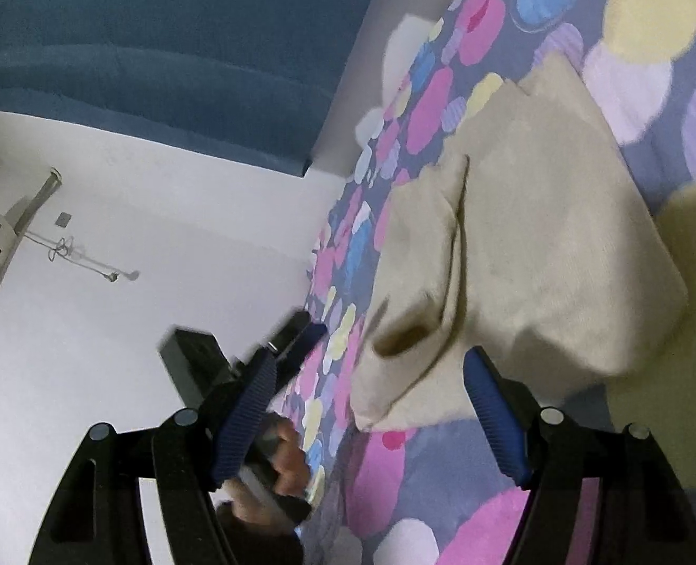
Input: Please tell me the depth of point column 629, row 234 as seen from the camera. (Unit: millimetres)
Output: 90 mm
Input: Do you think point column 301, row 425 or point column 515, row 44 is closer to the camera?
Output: Point column 515, row 44
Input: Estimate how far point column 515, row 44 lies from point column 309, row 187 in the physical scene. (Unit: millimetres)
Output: 882 mm
